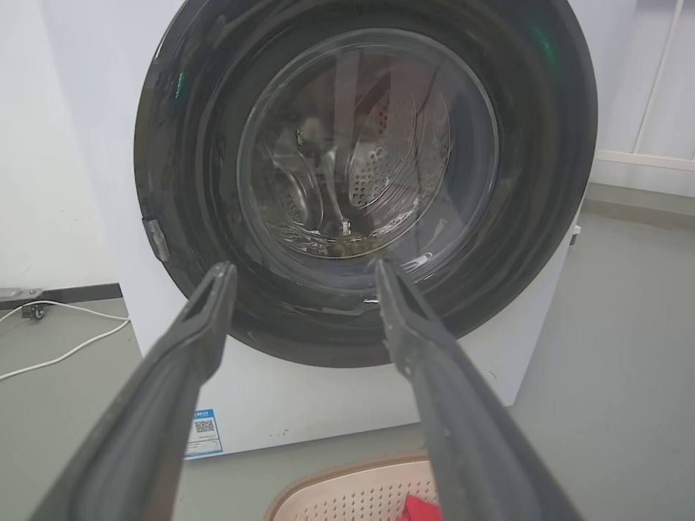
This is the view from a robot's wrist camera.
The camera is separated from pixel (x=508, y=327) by 0.595 m.
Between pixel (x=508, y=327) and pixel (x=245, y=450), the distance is 0.502 m.
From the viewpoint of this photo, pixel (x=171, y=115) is 0.314 m away.
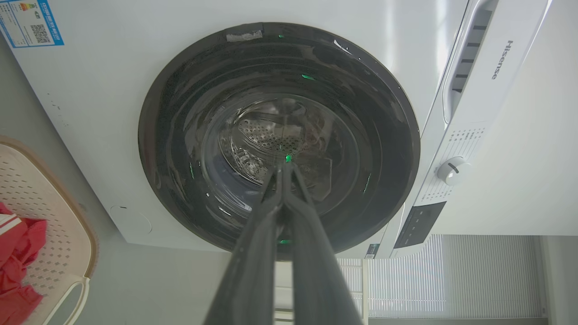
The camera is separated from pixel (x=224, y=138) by 0.435 m.
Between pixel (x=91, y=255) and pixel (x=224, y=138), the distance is 0.335 m.
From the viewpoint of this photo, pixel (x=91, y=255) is 0.401 m away.
